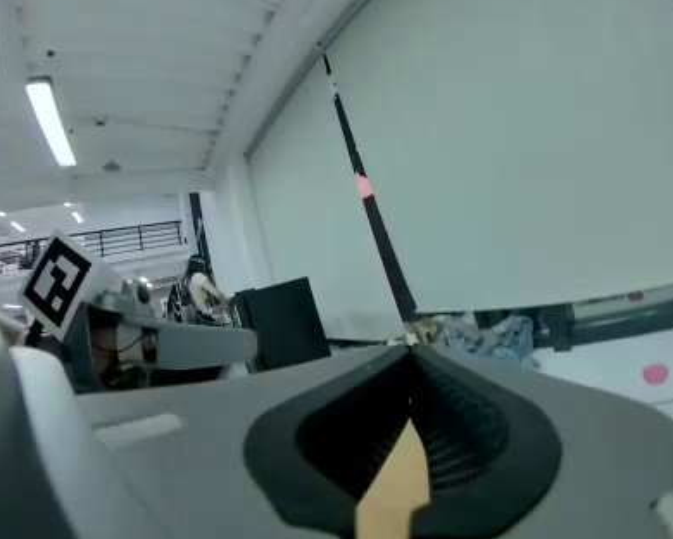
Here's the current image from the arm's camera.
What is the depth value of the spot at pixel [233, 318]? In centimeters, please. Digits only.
151.5
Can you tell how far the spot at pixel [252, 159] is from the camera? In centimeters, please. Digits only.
272.3
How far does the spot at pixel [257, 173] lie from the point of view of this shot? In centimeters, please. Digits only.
267.3
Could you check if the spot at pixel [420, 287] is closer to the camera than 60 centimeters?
nope
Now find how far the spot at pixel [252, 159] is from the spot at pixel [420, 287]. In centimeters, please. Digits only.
232.5
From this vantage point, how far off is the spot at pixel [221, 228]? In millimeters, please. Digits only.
3619
